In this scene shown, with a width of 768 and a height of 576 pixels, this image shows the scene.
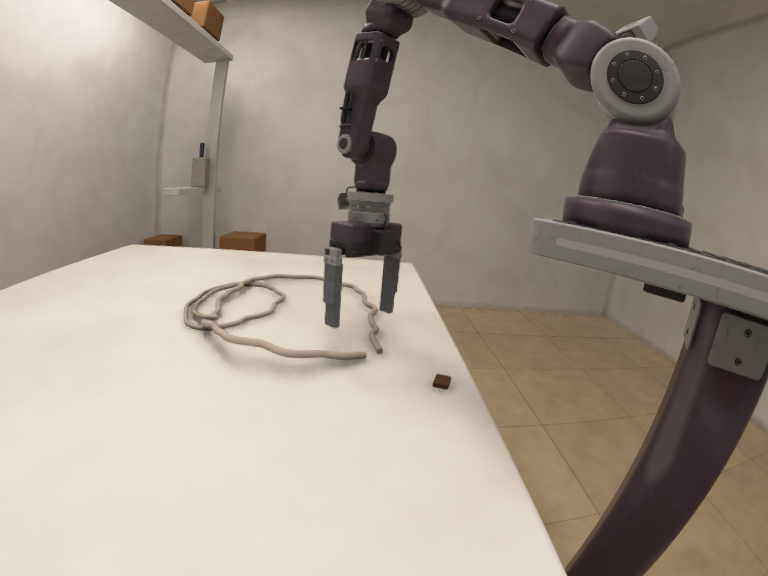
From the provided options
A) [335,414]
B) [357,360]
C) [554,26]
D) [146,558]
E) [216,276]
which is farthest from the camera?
[216,276]

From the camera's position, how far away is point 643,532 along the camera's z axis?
0.237 meters

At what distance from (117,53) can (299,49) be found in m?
1.579

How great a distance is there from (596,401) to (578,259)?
1.985 metres

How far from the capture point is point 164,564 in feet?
0.601

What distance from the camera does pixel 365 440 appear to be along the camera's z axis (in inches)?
15.04

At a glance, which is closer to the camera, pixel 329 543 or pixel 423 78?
pixel 329 543

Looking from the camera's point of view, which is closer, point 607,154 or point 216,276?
point 607,154

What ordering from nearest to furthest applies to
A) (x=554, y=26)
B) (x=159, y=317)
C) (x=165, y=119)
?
(x=554, y=26), (x=159, y=317), (x=165, y=119)

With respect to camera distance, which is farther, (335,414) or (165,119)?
(165,119)

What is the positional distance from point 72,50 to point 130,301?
7.432ft

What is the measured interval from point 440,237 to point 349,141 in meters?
2.771

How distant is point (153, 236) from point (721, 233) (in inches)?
187.11

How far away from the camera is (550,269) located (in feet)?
10.750

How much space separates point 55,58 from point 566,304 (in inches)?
187.15

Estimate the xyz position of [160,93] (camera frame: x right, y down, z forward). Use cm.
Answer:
(-210.1, -182.8, 259.4)

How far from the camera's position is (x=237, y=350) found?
0.555m

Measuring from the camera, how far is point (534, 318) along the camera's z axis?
3173mm

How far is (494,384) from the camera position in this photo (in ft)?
6.386

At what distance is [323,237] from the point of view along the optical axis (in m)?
3.127

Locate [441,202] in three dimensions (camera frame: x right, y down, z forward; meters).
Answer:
(0.504, -0.750, 3.078)

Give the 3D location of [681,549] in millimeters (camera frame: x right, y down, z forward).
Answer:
(1059, 931, 722)

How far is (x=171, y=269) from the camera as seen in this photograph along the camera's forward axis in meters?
0.990
